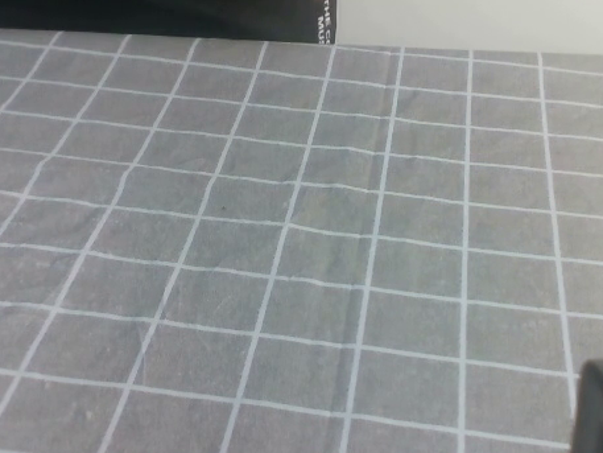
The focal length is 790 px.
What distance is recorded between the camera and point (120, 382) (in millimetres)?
365

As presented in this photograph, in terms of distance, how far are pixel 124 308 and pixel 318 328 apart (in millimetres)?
98

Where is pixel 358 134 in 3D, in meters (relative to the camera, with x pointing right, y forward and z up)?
(0.039, 0.554, 0.064)

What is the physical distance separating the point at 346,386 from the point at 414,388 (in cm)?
3.3

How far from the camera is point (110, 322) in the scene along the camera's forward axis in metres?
0.39

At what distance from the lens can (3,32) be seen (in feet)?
2.07

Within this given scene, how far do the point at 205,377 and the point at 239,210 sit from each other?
13.2 cm

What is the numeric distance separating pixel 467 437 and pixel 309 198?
191mm

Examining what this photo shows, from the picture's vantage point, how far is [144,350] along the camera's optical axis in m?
0.38

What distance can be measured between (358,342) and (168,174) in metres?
0.18

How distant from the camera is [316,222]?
47.1 cm

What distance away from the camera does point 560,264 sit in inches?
17.87

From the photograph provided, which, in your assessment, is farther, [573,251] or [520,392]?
[573,251]

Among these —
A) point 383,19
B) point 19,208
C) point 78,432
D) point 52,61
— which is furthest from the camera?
point 383,19

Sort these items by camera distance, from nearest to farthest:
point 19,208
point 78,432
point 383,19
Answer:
point 78,432 → point 19,208 → point 383,19

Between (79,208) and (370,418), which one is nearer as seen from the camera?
(370,418)

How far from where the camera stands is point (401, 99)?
59.4 centimetres

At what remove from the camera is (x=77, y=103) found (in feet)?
1.83

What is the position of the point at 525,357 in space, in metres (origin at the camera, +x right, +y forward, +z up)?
(0.113, 0.395, -0.066)

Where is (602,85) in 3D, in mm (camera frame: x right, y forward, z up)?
(233, 616, 109)

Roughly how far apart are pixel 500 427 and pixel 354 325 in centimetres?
8.9

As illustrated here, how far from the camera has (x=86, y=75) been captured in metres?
0.59

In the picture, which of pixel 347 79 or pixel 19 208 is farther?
pixel 347 79
